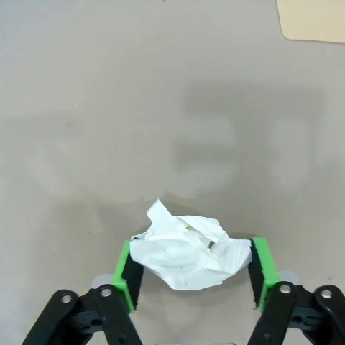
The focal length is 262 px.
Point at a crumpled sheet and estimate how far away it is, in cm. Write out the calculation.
Location: (182, 254)
Opposite edges: (149, 226), (230, 276)
Size in the image = √((230 − 149)² + (276 − 226)²) = 95 px
Physical size ≈ 4.8 cm
Depth = focal length × physical size ÷ size in the image = 262 × 4.8 ÷ 95 = 13.2 cm
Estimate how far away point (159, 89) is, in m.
0.143
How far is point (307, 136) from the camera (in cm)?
13.7
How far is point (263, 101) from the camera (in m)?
0.137
